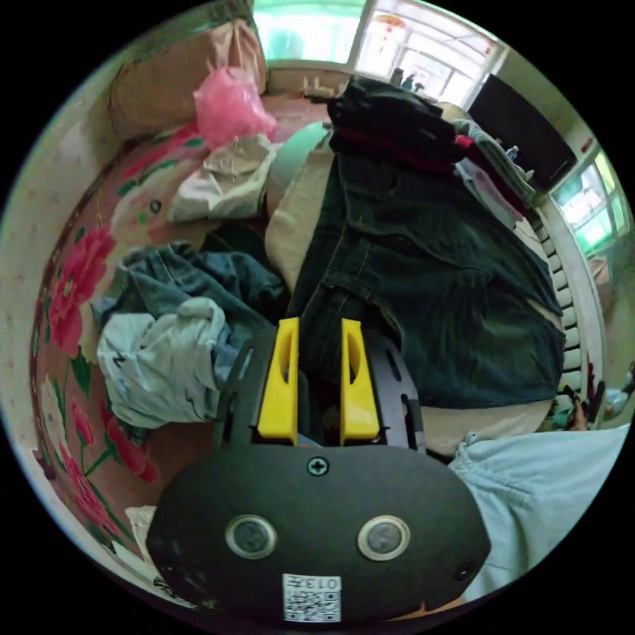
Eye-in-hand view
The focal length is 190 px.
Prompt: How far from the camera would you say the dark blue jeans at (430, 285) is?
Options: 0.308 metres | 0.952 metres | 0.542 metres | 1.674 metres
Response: 0.308 metres

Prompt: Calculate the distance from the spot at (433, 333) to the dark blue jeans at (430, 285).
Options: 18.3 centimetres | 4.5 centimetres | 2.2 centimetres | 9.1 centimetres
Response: 9.1 centimetres

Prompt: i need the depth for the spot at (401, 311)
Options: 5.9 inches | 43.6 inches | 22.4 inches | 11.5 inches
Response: 11.5 inches

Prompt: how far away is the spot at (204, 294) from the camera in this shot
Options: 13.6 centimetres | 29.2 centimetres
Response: 29.2 centimetres

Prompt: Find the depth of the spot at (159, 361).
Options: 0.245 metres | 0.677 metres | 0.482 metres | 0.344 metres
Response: 0.245 metres

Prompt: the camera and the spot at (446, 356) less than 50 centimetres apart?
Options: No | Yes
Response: Yes

